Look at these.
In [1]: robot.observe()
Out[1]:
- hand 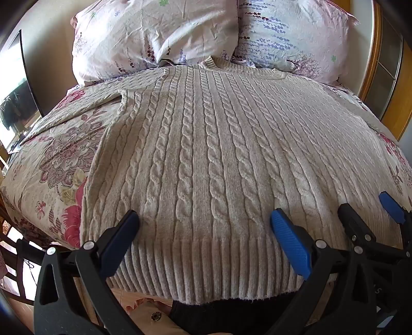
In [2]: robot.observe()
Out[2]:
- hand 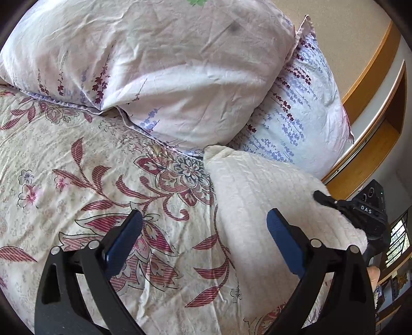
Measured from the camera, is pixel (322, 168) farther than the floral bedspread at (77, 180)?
yes
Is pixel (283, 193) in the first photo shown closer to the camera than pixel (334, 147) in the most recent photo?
yes
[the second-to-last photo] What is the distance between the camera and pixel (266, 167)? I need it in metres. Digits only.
0.134
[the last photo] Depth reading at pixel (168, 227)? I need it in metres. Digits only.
0.152
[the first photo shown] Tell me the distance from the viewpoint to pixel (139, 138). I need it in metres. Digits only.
0.164
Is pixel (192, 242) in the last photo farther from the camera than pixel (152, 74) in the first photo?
no
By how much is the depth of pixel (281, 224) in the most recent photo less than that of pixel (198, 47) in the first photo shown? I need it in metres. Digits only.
0.228
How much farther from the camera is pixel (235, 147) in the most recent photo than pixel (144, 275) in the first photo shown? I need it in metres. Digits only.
0.234
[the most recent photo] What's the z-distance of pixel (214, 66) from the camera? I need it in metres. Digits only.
0.166
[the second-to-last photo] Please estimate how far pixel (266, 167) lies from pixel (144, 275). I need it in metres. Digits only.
0.130
